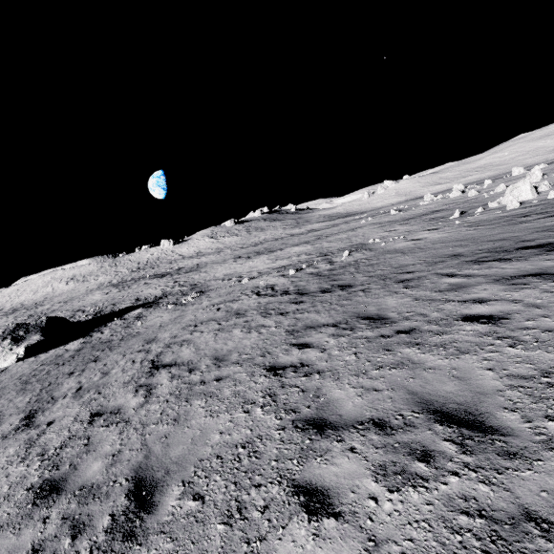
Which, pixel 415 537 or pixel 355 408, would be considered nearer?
pixel 415 537

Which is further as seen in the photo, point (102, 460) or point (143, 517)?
point (102, 460)

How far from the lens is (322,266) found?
58.6ft

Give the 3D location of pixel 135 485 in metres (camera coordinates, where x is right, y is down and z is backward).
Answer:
(-1.93, 2.84, -4.26)

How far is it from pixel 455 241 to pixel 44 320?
79.7ft

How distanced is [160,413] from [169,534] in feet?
9.69

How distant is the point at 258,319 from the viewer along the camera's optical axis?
1072cm

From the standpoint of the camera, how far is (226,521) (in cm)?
331

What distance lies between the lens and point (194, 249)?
75.5 m

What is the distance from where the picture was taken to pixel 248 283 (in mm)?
19904

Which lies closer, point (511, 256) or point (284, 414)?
point (284, 414)

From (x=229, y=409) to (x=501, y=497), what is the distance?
394cm

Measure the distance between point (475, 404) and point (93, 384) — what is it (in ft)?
31.5

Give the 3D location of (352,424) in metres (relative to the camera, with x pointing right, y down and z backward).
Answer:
(1.02, 1.99, -4.18)

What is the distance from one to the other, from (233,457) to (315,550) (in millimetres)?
1747

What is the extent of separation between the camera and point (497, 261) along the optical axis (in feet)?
30.6

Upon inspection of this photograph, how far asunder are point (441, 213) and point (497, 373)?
1020 inches

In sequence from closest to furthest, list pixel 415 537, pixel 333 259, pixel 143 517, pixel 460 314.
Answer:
1. pixel 415 537
2. pixel 143 517
3. pixel 460 314
4. pixel 333 259

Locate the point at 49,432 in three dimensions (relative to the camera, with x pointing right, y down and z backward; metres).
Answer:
(-4.94, 3.36, -6.76)

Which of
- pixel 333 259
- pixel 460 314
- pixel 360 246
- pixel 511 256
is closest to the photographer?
pixel 460 314

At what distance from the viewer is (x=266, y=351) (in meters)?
7.65

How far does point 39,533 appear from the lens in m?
3.93

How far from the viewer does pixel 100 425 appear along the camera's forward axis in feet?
20.7
